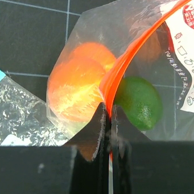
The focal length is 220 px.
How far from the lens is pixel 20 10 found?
13.27 inches

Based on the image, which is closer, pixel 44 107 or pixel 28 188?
pixel 28 188

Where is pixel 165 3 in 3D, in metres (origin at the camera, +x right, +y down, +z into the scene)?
(0.045, -0.061, 0.138)

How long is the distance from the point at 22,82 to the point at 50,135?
88 mm

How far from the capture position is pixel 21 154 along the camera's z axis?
0.116 ft

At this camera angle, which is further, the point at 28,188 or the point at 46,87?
the point at 46,87

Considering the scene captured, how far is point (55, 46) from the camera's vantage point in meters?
0.351

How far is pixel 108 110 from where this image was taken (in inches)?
5.12

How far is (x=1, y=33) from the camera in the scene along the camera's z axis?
0.327m

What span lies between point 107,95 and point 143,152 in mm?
95

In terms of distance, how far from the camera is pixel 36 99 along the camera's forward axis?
0.336 meters

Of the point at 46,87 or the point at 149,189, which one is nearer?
the point at 149,189

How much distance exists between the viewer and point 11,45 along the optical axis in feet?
1.083

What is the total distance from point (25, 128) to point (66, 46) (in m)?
0.136

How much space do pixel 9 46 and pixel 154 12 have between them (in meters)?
0.250

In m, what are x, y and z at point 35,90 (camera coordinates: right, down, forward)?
(-0.090, -0.010, 0.337)

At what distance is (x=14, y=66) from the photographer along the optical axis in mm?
330

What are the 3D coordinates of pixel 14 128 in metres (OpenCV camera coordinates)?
(-0.115, 0.043, 0.324)

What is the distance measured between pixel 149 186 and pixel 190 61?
18.7 centimetres

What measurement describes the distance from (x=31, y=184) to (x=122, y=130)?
0.227 ft

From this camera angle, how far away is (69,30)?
35.9 centimetres
